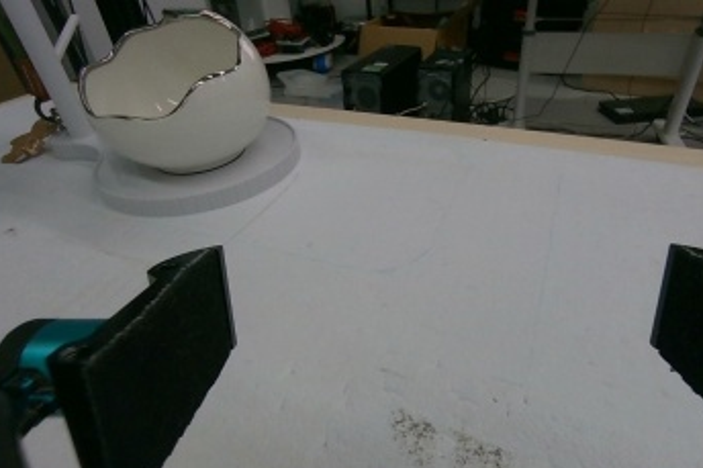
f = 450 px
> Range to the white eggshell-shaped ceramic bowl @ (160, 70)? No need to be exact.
Around 15in.
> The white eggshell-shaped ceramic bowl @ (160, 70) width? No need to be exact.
5in wide.
